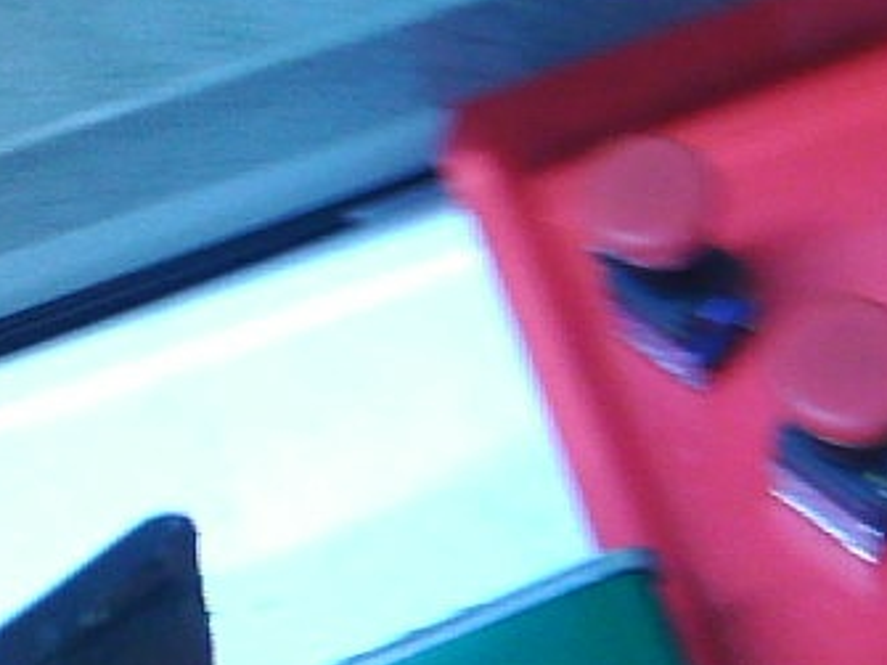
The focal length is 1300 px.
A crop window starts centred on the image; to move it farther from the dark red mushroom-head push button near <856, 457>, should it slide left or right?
Left.
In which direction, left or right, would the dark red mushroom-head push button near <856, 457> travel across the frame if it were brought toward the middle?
Left.
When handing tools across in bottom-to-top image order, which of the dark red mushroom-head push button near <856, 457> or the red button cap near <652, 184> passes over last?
The red button cap.
